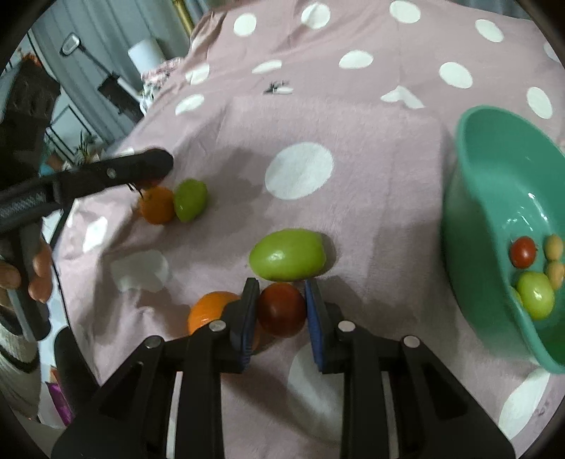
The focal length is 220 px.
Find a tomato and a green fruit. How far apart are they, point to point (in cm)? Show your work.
Tomato: pixel (281, 306), depth ≈ 10.4 cm
Green fruit: pixel (287, 255), depth ≈ 13.1 cm
Gap in the image plane ≈ 2.3 cm
Depth gap = 13.1 - 10.4 = 2.7 cm
Straight-line distance = √(gap in the image plane² + depth gap²) = √(2.3² + 2.7²) = 3.5 cm
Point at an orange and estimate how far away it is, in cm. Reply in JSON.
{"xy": [158, 203], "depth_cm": 19.8}
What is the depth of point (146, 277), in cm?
17.8
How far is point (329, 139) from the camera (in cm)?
20.9
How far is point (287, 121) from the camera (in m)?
0.23
